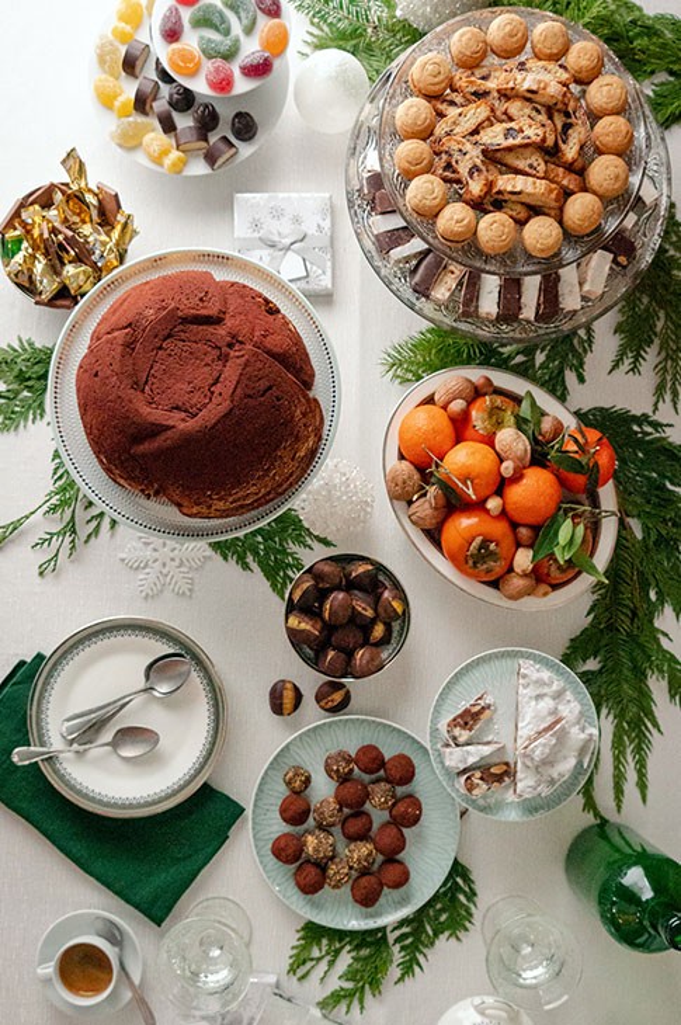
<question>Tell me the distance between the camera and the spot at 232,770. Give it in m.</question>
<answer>1.64 m.</answer>
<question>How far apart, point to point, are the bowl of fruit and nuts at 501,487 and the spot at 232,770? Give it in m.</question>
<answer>0.42 m.</answer>
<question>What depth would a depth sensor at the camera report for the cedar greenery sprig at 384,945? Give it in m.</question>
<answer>1.63 m.</answer>
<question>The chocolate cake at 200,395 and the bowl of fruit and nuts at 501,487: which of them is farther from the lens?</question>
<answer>The bowl of fruit and nuts.</answer>
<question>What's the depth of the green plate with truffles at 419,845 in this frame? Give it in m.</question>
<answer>1.64 m.</answer>
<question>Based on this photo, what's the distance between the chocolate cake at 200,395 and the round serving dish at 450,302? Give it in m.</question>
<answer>0.29 m.</answer>
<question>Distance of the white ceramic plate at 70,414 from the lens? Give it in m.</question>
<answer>1.47 m.</answer>
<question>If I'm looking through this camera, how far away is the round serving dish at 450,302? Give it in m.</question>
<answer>1.50 m.</answer>
